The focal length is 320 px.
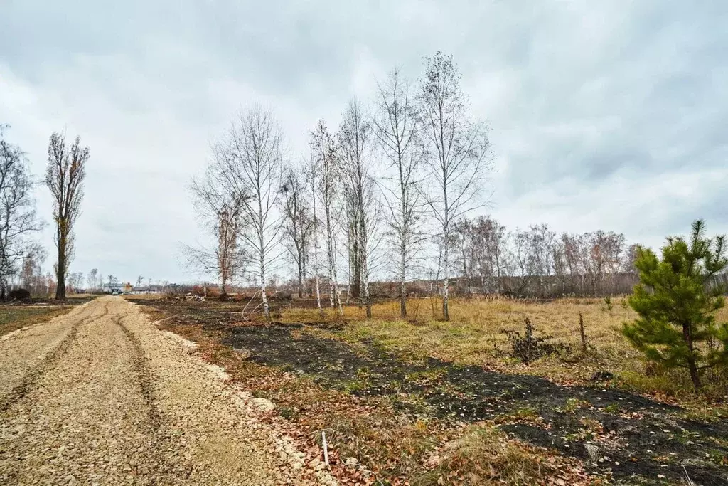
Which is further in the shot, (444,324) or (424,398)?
(444,324)

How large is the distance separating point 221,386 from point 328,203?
13731mm

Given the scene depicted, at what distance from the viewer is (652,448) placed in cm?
427

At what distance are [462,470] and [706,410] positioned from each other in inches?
195

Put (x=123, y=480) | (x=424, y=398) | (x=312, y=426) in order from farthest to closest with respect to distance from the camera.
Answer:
(x=424, y=398), (x=312, y=426), (x=123, y=480)

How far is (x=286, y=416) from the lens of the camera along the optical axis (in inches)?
219

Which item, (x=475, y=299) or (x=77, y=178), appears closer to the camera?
(x=475, y=299)

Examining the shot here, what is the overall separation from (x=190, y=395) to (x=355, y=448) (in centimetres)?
381

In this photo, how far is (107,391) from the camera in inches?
251

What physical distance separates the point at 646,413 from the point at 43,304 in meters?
36.0

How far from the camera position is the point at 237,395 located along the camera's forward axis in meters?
6.48

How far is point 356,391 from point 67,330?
41.7 feet

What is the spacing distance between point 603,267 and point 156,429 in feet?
218

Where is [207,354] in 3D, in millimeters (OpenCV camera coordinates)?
(-4615, 3286, 9508)

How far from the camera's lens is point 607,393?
638 centimetres

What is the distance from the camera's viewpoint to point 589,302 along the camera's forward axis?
28562 mm

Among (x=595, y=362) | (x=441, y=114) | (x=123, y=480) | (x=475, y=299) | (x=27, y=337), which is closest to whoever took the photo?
(x=123, y=480)

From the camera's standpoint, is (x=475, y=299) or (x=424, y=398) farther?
(x=475, y=299)

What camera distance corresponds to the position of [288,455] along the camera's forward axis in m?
4.46

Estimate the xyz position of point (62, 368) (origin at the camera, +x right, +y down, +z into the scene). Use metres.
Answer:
(-7.12, 2.97, 7.63)

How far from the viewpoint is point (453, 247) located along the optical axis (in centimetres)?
3519

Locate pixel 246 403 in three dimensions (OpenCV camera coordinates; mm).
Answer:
(-2224, 3037, 6105)

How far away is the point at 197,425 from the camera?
517 centimetres
